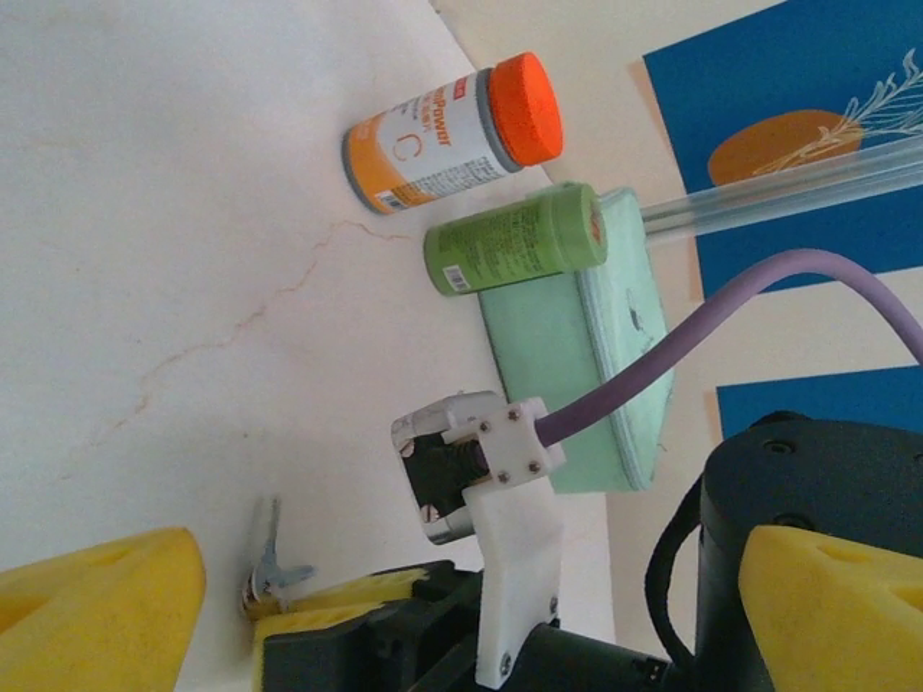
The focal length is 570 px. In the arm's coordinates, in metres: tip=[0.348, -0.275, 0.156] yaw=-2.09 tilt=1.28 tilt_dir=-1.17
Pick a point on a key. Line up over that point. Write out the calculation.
Key: at (270, 554)
Going straight down, the gripper lands at: (20, 565)
Gap right in the image ~ 0.086 m
Gap up in the image ~ 0.007 m
Image right, in the arm's axes = (cos(yaw), sin(yaw)) = (cos(-2.09), sin(-2.09)) = (-0.496, -0.868)
Image up, in the arm's axes = (-sin(yaw), cos(yaw)) = (0.868, -0.496)
Move = gap right * image right + gap up * image up = 0.086 * (-0.496, -0.868) + 0.007 * (0.868, -0.496) = (-0.037, -0.078) m
Goal = tip + move = (0.348, -0.275) + (-0.037, -0.078) = (0.311, -0.353) m
Length of the move = sqrt((-0.037)**2 + (-0.078)**2) = 0.086 m
Lined up before the move (within 0.02 m)? 0.086 >= 0.02, so no
